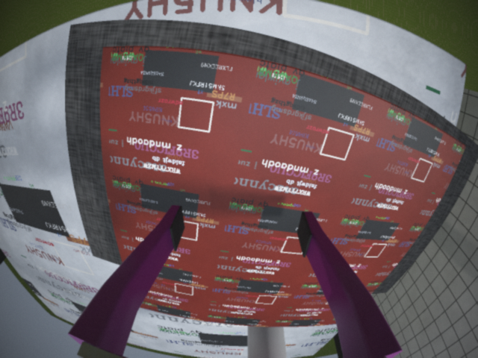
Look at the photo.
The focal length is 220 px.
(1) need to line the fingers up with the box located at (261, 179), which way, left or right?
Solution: right
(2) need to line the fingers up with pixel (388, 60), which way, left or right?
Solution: right
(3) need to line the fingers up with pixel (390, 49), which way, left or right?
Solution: right
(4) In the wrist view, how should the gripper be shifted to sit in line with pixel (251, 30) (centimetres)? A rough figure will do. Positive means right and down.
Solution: (1, -11)
